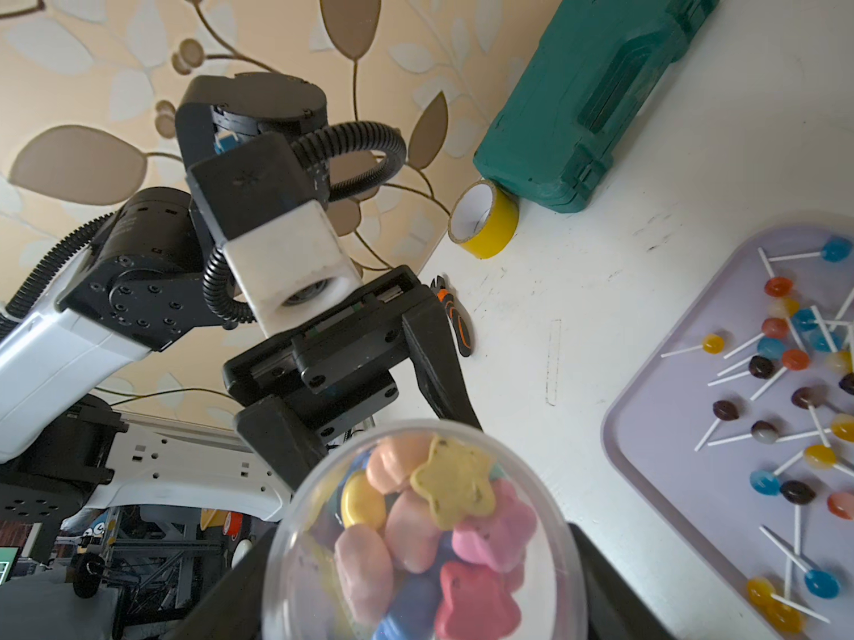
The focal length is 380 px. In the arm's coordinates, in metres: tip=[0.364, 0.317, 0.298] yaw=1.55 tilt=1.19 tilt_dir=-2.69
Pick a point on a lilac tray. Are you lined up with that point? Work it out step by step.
Lilac tray: pixel (694, 485)
Going straight down, the gripper lands at: (413, 550)
Error right in the image ≈ -0.005 m, after correcting for the viewing angle (in raw pixels, the point is right of the landing spot)
Error up in the image ≈ 0.046 m
Image right, in the arm's axes = (cos(yaw), sin(yaw)) = (cos(1.55), sin(1.55)) = (0.021, 1.000)
Image up, in the arm's axes = (-sin(yaw), cos(yaw)) = (-1.000, 0.021)
Move = error right × image right + error up × image up = -0.005 × (0.021, 1.000) + 0.046 × (-1.000, 0.021) = (-0.046, -0.004) m
New position = tip + move = (0.364, 0.317) + (-0.046, -0.004) = (0.318, 0.313) m
Distance to move = √((-0.046)² + (-0.004)²) = 0.046 m
Lined up (within 0.02 m)? 0.046 ≥ 0.02, so no
